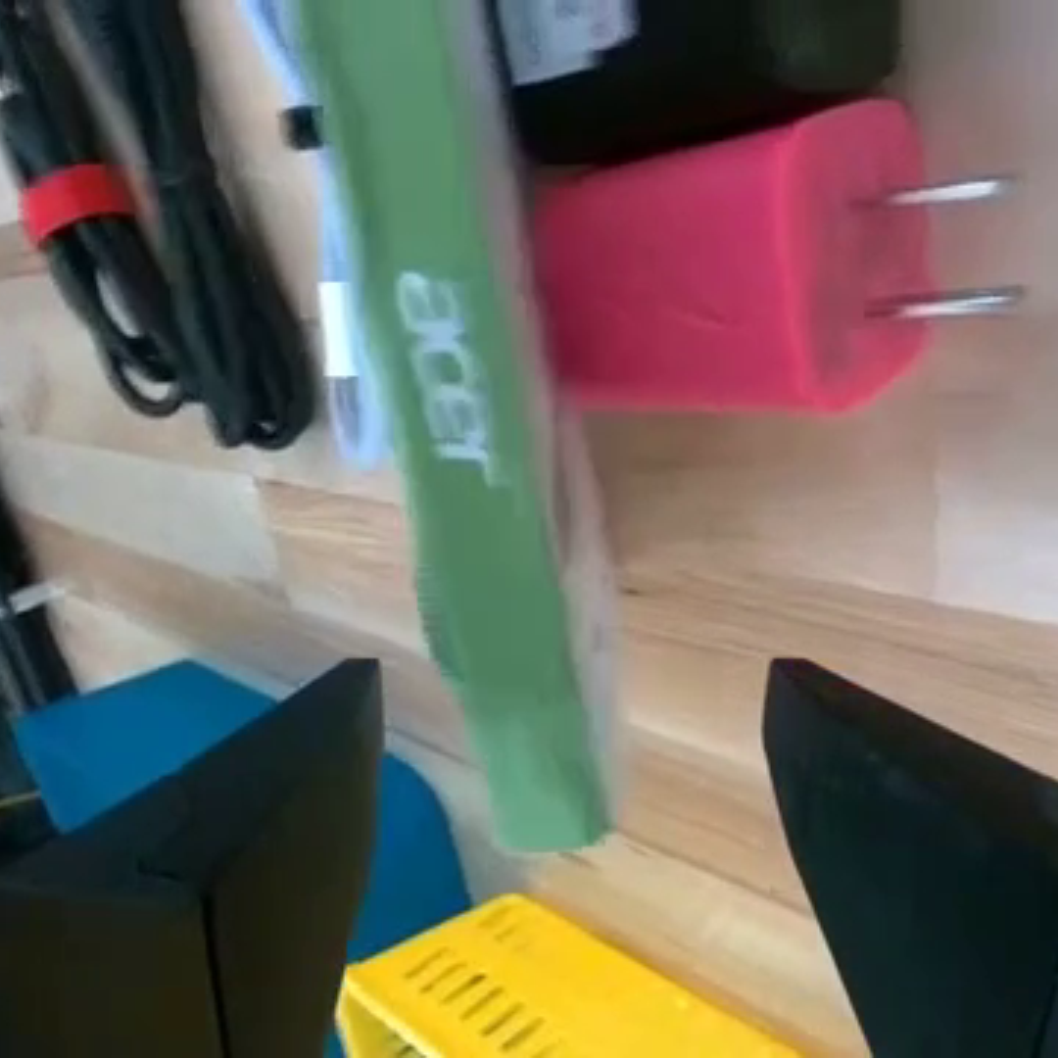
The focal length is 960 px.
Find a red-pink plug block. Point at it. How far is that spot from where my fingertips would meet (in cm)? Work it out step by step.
Where the fingertips would meet: pixel (582, 704), depth ≈ 11.0 cm
Red-pink plug block: pixel (739, 251), depth ≈ 10.6 cm
Forward = object depth - fingertip depth = 10.6 - 11.0 = -0.4 cm
Right of the fingertips ≈ 1.7 cm
Down from the fingertips ≈ -5.1 cm
Total distance = √(forward² + right² + down²) = √((-0.4)² + 1.7² + (-5.1)²) = 5.4 cm
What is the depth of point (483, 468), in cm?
9.9
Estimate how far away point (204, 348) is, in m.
0.233
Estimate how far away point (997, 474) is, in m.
0.130
